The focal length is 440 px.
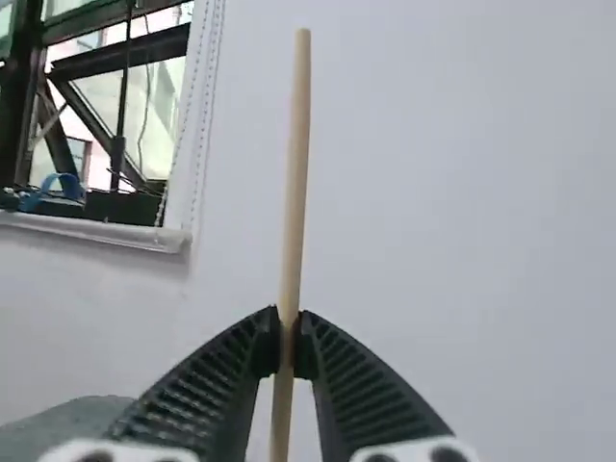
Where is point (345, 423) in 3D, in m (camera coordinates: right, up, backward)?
(0.008, -0.038, -0.086)

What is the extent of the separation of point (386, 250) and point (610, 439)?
0.223 m

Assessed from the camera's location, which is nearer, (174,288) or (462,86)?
(462,86)

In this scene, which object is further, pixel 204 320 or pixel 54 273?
pixel 54 273

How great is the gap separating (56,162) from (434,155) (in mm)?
1189

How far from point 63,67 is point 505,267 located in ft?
4.377

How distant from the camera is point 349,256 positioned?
1.437 ft

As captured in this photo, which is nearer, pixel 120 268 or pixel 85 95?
pixel 120 268

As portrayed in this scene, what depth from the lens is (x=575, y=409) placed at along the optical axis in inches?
13.13

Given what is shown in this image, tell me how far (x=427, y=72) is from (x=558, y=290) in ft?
0.743

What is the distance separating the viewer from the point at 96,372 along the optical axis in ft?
2.098

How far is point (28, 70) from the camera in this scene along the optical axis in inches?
51.54

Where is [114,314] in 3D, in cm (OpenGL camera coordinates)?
(-27.2, -12.5, -62.9)

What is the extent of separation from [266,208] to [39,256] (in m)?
0.506

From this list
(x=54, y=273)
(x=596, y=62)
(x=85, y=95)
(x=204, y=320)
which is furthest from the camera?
(x=85, y=95)

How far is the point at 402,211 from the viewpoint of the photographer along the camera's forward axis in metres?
0.415

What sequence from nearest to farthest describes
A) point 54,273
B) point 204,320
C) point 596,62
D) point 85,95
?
point 596,62, point 204,320, point 54,273, point 85,95

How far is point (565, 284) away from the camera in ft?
1.127

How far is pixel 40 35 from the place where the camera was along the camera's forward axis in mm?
1316

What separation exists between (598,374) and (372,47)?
35.5 cm

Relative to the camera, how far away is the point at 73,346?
677 millimetres

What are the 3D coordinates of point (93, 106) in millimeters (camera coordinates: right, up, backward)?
(-563, 324, -1180)

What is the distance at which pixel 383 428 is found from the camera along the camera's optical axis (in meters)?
0.084
